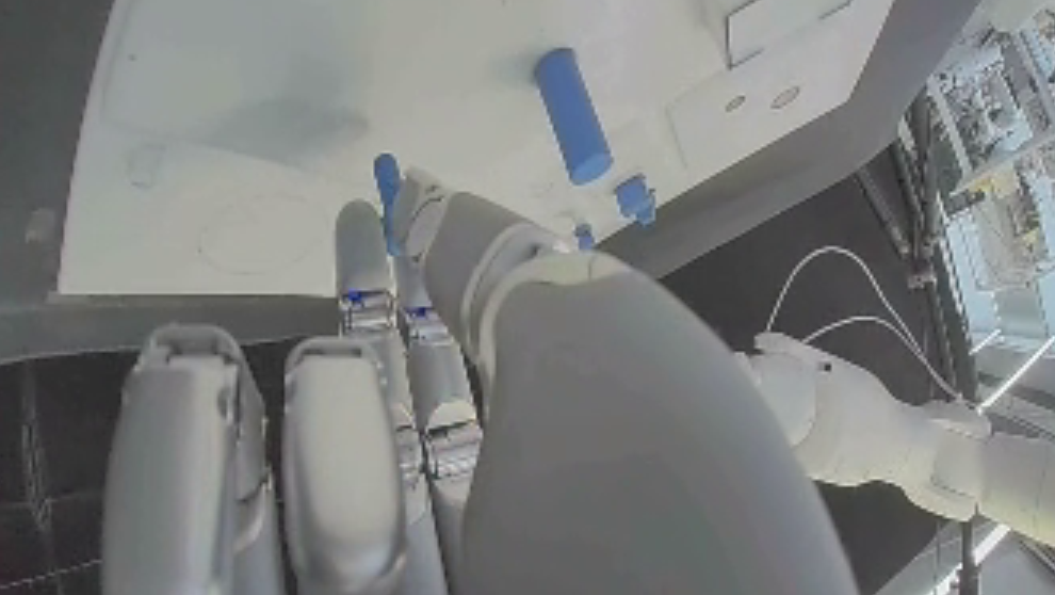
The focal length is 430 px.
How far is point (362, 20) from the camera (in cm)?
10.4
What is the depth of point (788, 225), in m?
0.677
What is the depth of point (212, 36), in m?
0.082
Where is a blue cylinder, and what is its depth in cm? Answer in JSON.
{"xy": [580, 135], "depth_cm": 13.8}
